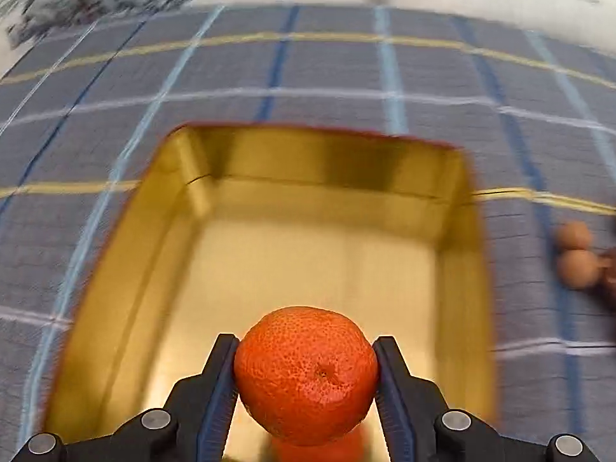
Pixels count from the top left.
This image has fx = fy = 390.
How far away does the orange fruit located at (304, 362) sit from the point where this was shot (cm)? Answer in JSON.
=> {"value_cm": 9.7}
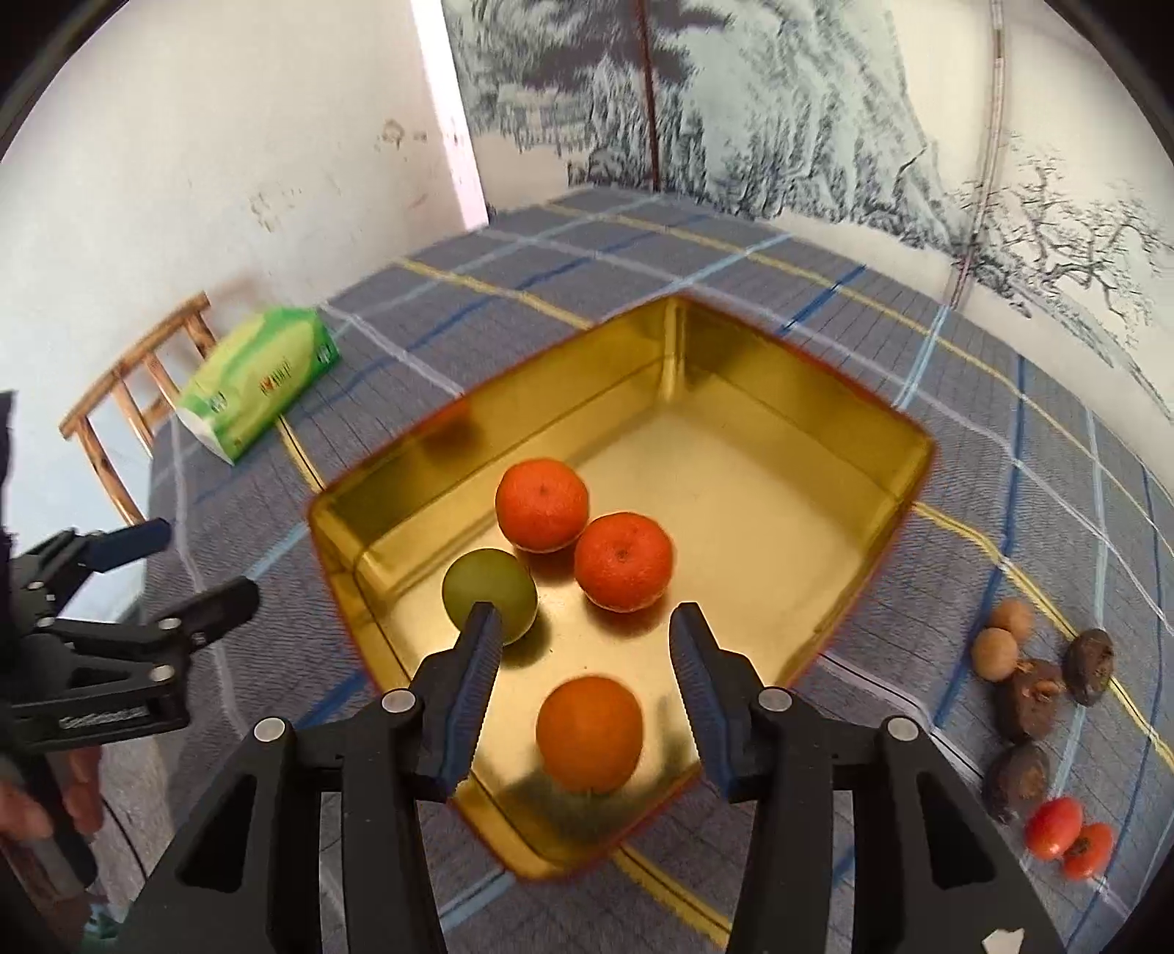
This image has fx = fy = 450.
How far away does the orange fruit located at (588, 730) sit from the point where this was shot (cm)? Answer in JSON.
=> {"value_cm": 12.6}
